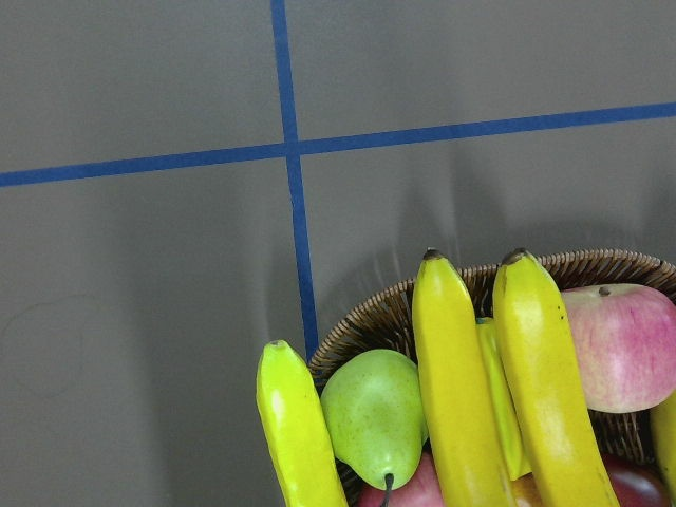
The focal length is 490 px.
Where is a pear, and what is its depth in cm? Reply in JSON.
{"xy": [371, 416], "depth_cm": 27.9}
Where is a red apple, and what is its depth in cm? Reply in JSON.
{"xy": [624, 343], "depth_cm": 26.7}
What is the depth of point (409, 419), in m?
0.279
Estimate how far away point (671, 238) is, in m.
0.355
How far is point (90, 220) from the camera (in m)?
0.354
